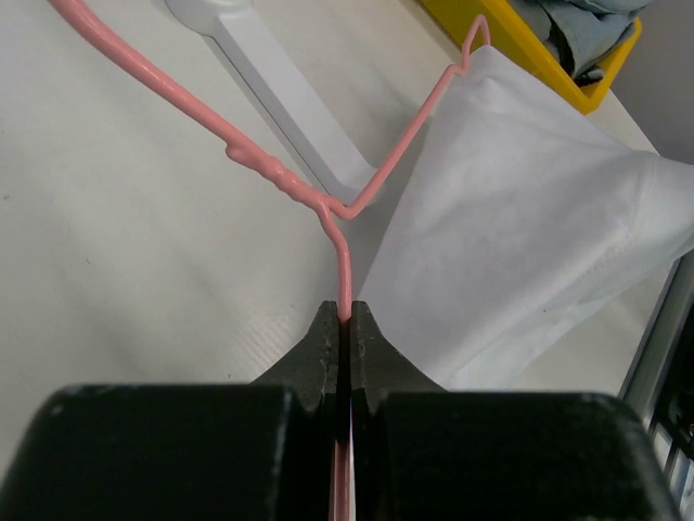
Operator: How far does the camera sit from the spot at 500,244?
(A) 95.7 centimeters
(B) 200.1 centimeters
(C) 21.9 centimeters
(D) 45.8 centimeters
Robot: (C) 21.9 centimeters
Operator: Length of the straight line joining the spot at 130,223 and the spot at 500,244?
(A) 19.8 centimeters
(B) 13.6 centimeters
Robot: (A) 19.8 centimeters
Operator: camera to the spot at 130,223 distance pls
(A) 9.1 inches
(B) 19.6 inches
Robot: (A) 9.1 inches
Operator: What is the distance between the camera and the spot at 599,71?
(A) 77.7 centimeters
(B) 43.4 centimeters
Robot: (B) 43.4 centimeters
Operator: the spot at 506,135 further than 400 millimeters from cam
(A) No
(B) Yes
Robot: (A) No
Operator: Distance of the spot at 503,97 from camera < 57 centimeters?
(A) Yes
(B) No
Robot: (A) Yes
